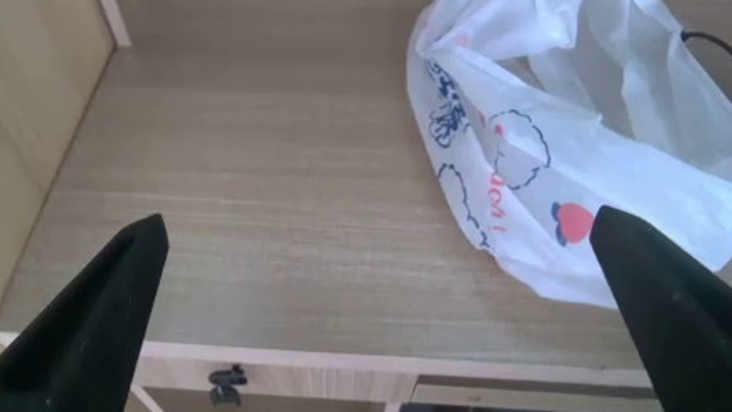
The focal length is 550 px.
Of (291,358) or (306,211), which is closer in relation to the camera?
(291,358)

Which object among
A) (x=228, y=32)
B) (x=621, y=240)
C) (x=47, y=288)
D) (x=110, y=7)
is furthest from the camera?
(x=228, y=32)

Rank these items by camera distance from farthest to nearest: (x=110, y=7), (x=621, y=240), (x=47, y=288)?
1. (x=110, y=7)
2. (x=47, y=288)
3. (x=621, y=240)

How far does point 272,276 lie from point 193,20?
328 mm

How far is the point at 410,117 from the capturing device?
0.512 m

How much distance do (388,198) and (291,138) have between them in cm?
10.4

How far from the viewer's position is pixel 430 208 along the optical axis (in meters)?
0.448

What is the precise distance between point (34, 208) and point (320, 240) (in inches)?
8.82

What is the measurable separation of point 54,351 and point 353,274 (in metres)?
0.320

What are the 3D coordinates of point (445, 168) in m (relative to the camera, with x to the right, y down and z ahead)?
(0.057, -0.027, 0.423)

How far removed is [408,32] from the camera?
593 mm

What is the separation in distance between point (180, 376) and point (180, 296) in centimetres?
9.2

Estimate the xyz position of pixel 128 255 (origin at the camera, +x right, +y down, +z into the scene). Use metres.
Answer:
(-0.049, 0.010, 0.110)

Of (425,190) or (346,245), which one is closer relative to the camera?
(346,245)

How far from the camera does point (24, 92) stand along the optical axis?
0.401 m

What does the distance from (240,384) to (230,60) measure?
313 mm

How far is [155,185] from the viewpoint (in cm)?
44.6

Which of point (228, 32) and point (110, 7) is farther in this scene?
point (228, 32)

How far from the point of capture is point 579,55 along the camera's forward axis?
1.760 feet

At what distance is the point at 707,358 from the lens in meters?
0.089

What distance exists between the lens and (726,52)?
0.605 metres

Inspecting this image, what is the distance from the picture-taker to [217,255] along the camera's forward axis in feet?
1.336

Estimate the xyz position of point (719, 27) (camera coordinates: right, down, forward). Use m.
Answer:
(0.370, -0.186, 0.631)
